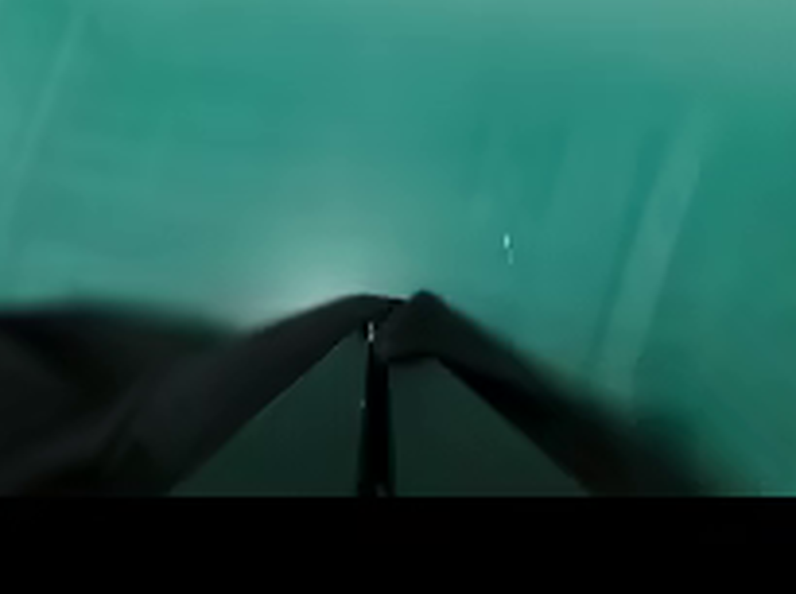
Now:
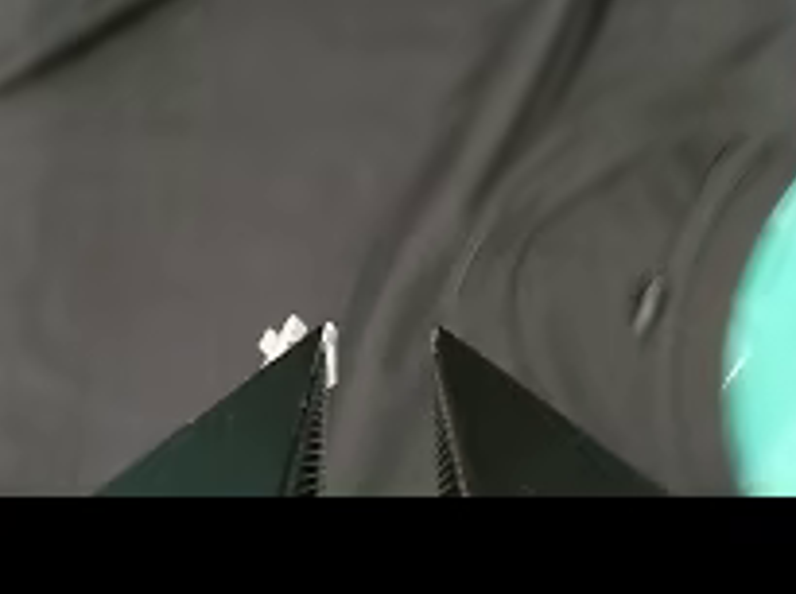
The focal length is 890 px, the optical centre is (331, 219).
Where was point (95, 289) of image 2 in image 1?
out of view
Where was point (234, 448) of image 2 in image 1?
on the gripper
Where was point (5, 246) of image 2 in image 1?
out of view
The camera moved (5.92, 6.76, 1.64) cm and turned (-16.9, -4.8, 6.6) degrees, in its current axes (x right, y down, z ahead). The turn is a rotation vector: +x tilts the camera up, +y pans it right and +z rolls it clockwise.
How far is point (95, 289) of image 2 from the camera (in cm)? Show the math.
Match in image 1: out of view, so can't triangulate
Depth by eye ≈ 47.6 cm
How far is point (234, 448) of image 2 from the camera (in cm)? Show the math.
Match in image 1: it moves with the camera, so can't triangulate
Depth by eye ≈ 11.5 cm
